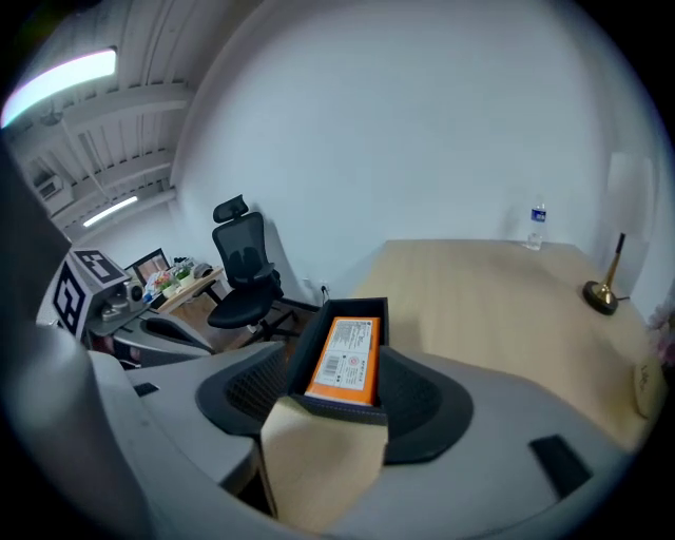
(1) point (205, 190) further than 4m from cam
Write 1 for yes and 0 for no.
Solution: 0
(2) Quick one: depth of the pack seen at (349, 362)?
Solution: Maybe 20.1cm.
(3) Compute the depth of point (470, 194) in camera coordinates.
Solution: It's about 50.7cm away.
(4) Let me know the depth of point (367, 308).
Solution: 29.7cm or so.
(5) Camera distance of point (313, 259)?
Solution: Its depth is about 114.3cm.
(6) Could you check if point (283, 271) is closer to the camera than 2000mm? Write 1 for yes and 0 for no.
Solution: 1
